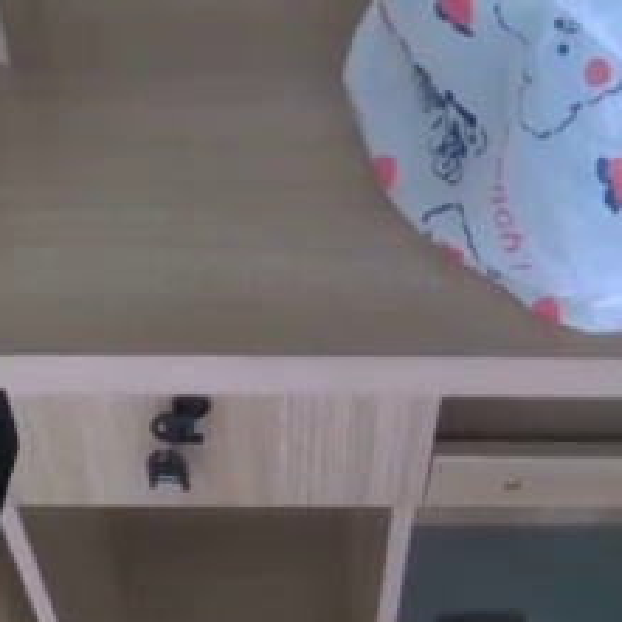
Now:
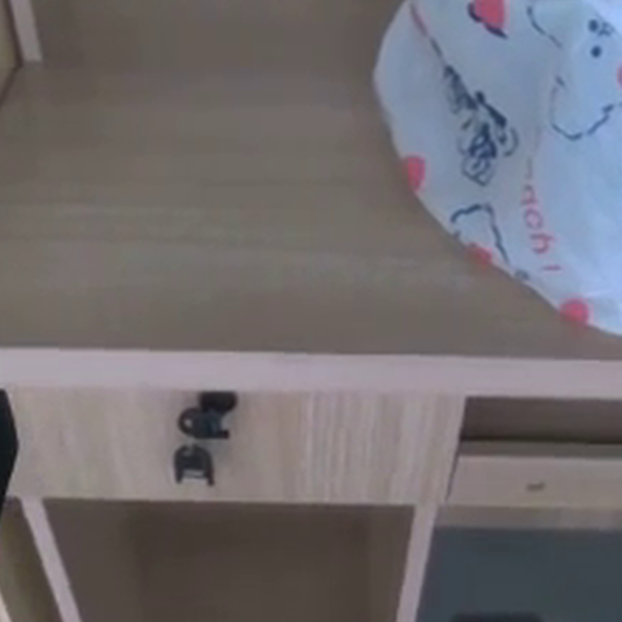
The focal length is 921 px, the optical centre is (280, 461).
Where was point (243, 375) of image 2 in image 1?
[216, 379]
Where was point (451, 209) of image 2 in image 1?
[423, 209]
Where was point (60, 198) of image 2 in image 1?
[29, 202]
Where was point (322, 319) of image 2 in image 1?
[294, 321]
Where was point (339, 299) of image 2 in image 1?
[311, 301]
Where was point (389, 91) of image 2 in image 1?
[359, 90]
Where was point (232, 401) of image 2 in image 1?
[205, 405]
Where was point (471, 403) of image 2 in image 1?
[446, 404]
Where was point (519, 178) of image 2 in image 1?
[489, 177]
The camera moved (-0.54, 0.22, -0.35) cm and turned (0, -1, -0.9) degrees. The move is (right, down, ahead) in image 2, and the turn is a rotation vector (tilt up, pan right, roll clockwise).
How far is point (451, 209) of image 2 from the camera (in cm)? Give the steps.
In image 1: (423, 209)
Lens distortion: small
With the camera's turn undone = (423, 209) rotated by (0, 1, 0.9) degrees = (443, 211)
Disparity in x = 443 - 451 = -8 px, too small to triangulate
Estimated depth ≈ 49.4 cm
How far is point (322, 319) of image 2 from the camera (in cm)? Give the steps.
In image 1: (294, 321)
Lens distortion: small
With the camera's turn undone = (294, 321) rotated by (0, 1, 0.9) degrees = (312, 321)
Disparity in x = 312 - 322 = -10 px
Pixels from centre = 312 - 280 = 32 px
Depth = (focal length * move right - pixels from centre * move ahead) / disparity = (921 * (-0.54) - 32 * (-0.35)) / (-10) = (-497.34 - (-11.2)) / (-10) = -486.14 / (-10) = 48.6 cm
